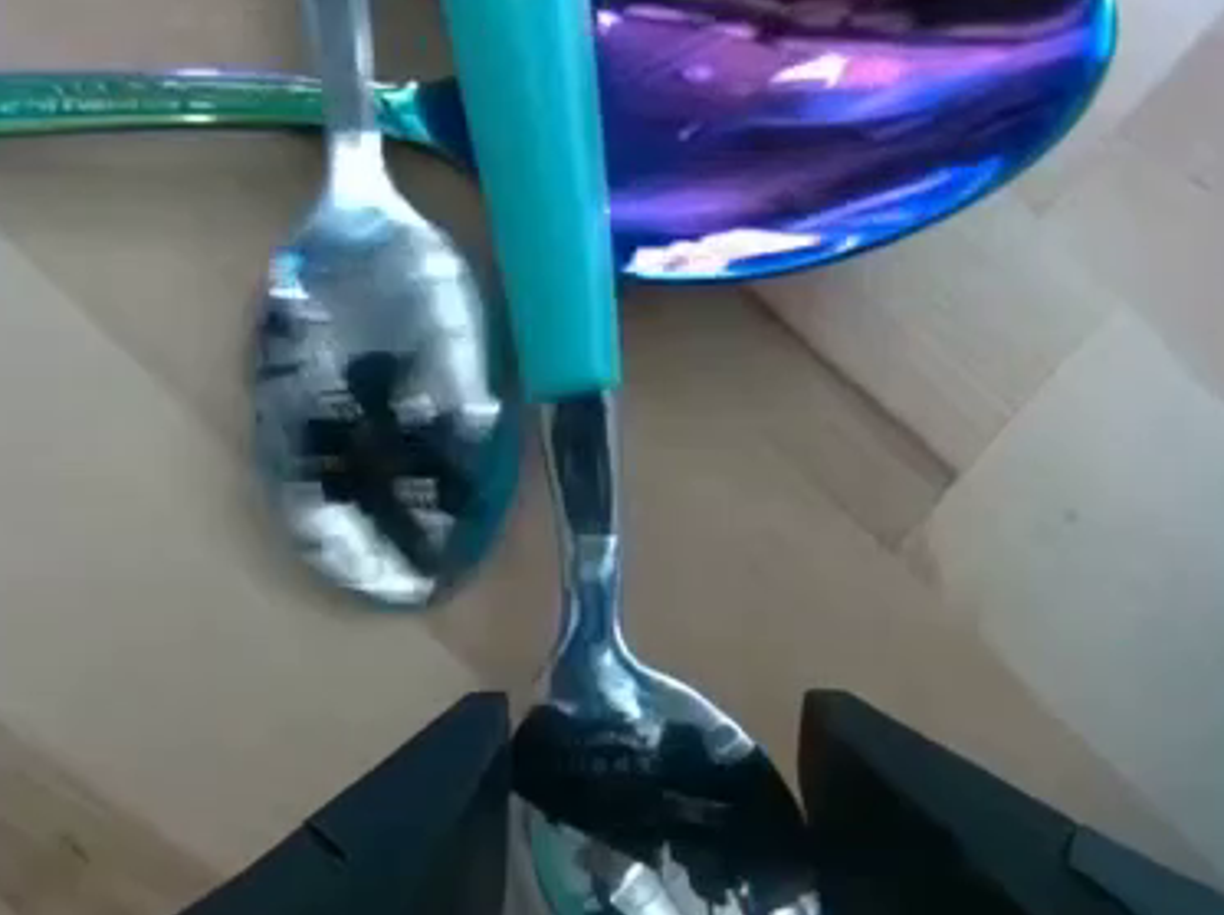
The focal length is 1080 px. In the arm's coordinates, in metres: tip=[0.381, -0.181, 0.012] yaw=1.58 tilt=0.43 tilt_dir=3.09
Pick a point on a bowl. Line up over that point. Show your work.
Bowl: pixel (618, 788)
Spot straight below the gripper: (685, 753)
Gap right in the image ≈ -0.007 m
Gap up in the image ≈ -0.004 m
Image right, in the arm's axes = (cos(yaw), sin(yaw)) = (cos(1.58), sin(1.58)) = (-0.009, 1.000)
Image up, in the arm's axes = (-sin(yaw), cos(yaw)) = (-1.000, -0.009)
Move = gap right × image right + gap up × image up = -0.007 × (-0.009, 1.000) + (-0.004) × (-1.000, -0.009) = (0.004, -0.007) m
New position = tip + move = (0.381, -0.181) + (0.004, -0.007) = (0.385, -0.188) m
Distance to move = √(0.004² + (-0.007)²) = 0.008 m
Lined up before moving (within 0.02 m)? 0.008 < 0.02, so yes
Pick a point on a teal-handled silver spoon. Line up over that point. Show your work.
Teal-handled silver spoon: pixel (664, 903)
Spot straight below the gripper: (685, 753)
Gap right in the image ≈ -0.002 m
Gap up in the image ≈ -0.015 m
Image right, in the arm's axes = (cos(yaw), sin(yaw)) = (cos(1.58), sin(1.58)) = (-0.009, 1.000)
Image up, in the arm's axes = (-sin(yaw), cos(yaw)) = (-1.000, -0.009)
Move = gap right × image right + gap up × image up = -0.002 × (-0.009, 1.000) + (-0.015) × (-1.000, -0.009) = (0.015, -0.002) m
New position = tip + move = (0.381, -0.181) + (0.015, -0.002) = (0.396, -0.183) m
Distance to move = √(0.015² + (-0.002)²) = 0.015 m
Lined up before moving (within 0.02 m)? 0.015 < 0.02, so yes
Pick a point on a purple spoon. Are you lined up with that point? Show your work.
Purple spoon: pixel (851, 116)
Spot straight below the gripper: (685, 753)
Gap right in the image ≈ 0.016 m
Gap up in the image ≈ 0.063 m
Image right, in the arm's axes = (cos(yaw), sin(yaw)) = (cos(1.58), sin(1.58)) = (-0.009, 1.000)
Image up, in the arm's axes = (-sin(yaw), cos(yaw)) = (-1.000, -0.009)
Move = gap right × image right + gap up × image up = 0.016 × (-0.009, 1.000) + 0.063 × (-1.000, -0.009) = (-0.063, 0.015) m
New position = tip + move = (0.381, -0.181) + (-0.063, 0.015) = (0.318, -0.166) m
Distance to move = √((-0.063)² + 0.015²) = 0.065 m
Lined up (within 0.02 m)? 0.065 ≥ 0.02, so no
